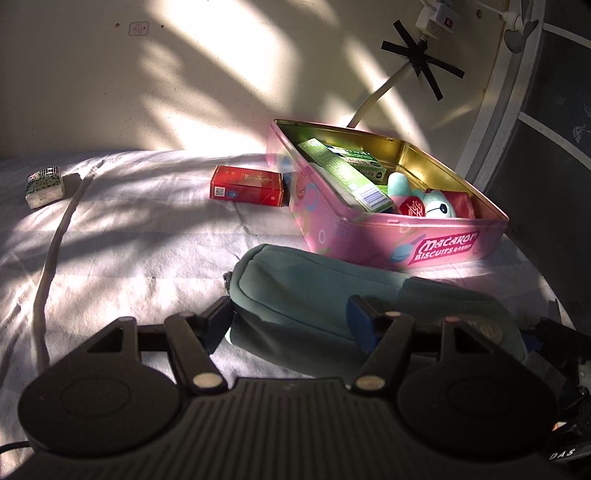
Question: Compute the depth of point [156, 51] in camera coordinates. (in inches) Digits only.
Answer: 13.0

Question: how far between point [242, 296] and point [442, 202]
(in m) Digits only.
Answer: 0.259

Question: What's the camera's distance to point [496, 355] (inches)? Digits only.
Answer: 2.4

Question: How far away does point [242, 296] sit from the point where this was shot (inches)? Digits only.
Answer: 5.7

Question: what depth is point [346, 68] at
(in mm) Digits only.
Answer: 425

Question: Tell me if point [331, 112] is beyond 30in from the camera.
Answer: No.

